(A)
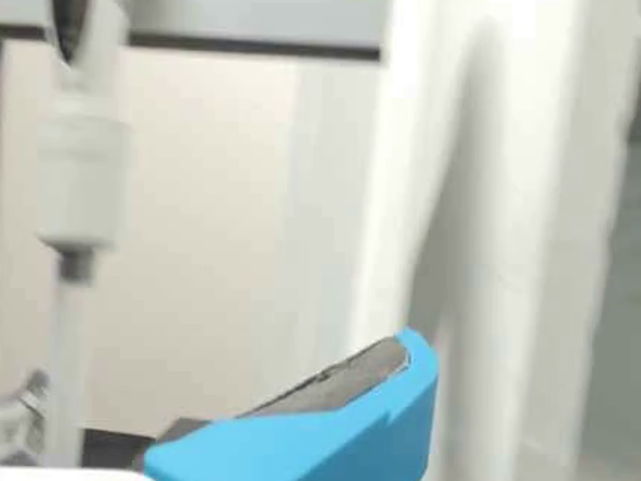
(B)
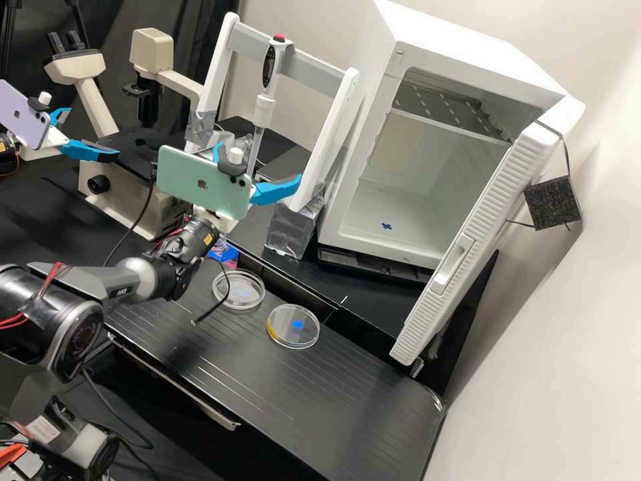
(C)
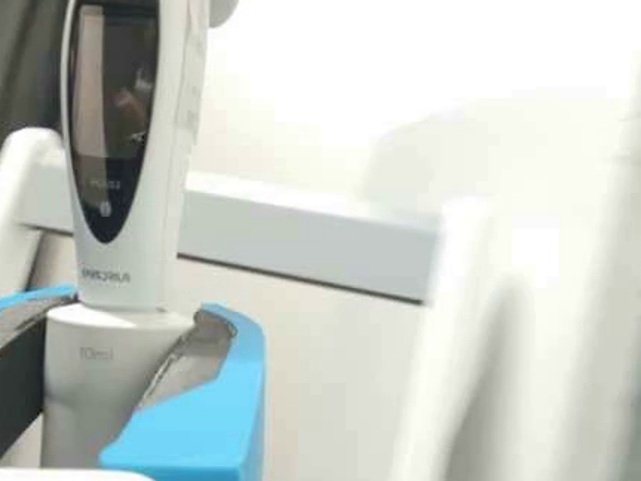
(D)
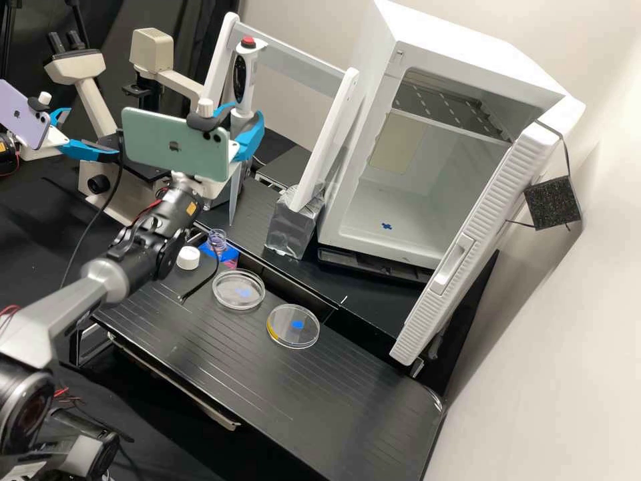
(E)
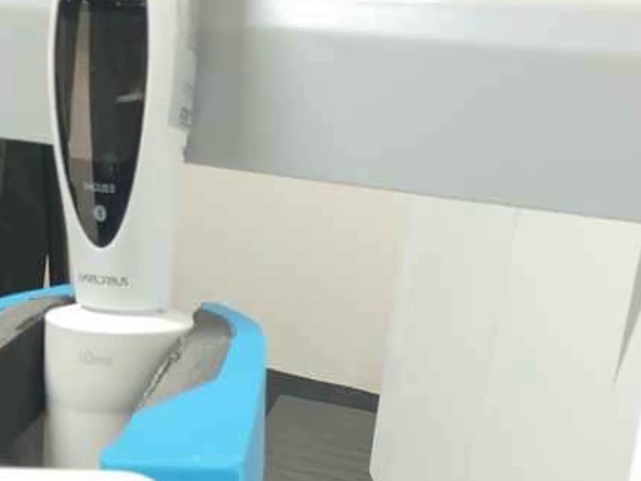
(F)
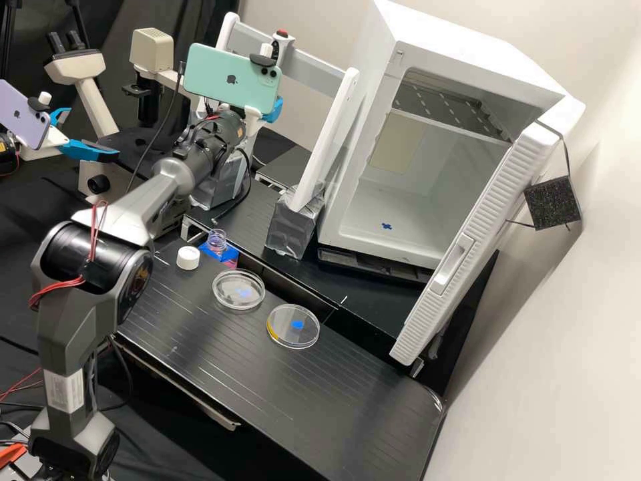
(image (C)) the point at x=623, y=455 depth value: 24.3 inches
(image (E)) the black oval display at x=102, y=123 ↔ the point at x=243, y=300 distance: 37.1 inches
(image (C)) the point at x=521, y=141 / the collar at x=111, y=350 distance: 12.7 inches
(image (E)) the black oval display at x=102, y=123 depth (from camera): 4.5 inches
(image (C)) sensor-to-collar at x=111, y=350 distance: 4.5 inches
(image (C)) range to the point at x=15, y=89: 47.1 inches
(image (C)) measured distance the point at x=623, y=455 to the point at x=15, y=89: 44.4 inches
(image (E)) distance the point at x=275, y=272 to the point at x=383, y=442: 21.6 inches
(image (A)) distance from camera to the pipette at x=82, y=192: 10.5 inches
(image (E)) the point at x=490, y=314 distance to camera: 13.1 inches
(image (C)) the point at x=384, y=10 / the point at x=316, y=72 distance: 6.2 inches
